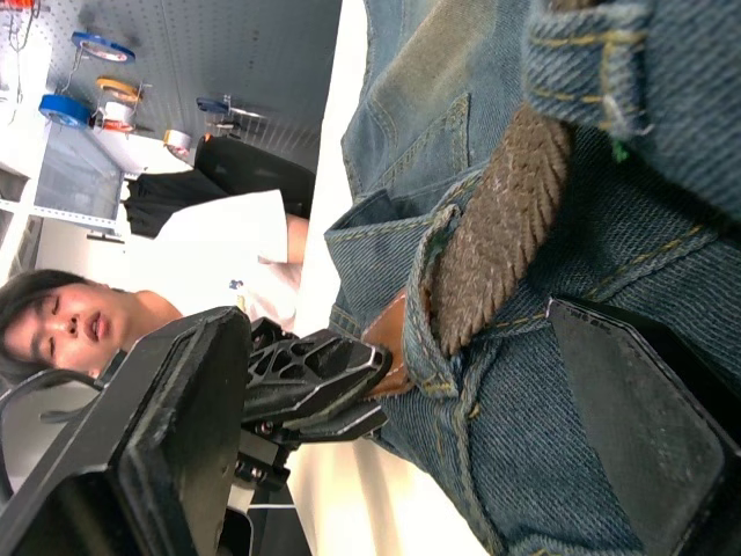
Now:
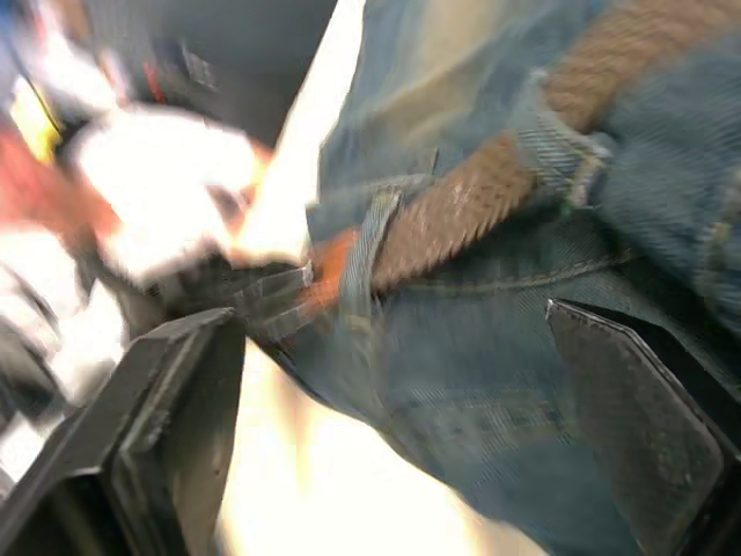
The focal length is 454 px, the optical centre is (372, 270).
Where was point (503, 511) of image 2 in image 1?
out of view
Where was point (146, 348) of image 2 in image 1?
on the gripper
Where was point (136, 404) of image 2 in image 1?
on the gripper
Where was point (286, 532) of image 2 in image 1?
out of view
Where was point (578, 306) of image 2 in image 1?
on the gripper
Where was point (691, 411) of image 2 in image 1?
on the gripper
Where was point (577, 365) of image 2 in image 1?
on the gripper
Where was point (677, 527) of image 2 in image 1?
on the gripper
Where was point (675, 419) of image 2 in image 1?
on the gripper
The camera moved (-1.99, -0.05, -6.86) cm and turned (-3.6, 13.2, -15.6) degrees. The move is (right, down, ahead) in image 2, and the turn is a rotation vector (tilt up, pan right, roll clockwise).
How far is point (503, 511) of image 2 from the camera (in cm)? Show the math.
Match in image 1: out of view, so can't triangulate
Depth: about 15.4 cm
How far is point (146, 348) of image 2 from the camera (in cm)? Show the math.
Match in image 1: it moves with the camera, so can't triangulate
Depth: about 7.5 cm
